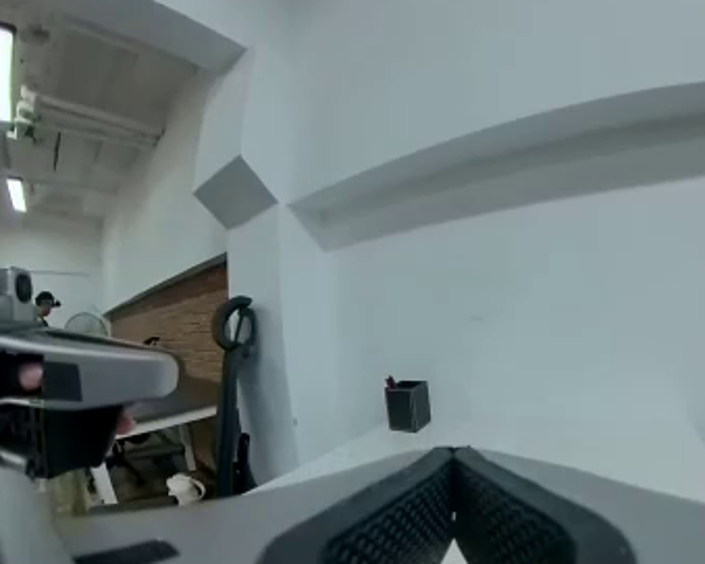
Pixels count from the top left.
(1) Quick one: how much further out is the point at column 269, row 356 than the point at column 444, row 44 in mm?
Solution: 397
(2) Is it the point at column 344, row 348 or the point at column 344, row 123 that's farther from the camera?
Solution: point at column 344, row 348
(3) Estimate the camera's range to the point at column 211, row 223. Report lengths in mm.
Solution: 1677
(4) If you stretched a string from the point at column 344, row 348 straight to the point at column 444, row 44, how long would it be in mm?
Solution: 1027
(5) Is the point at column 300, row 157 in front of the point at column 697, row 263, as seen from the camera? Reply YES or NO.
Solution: NO
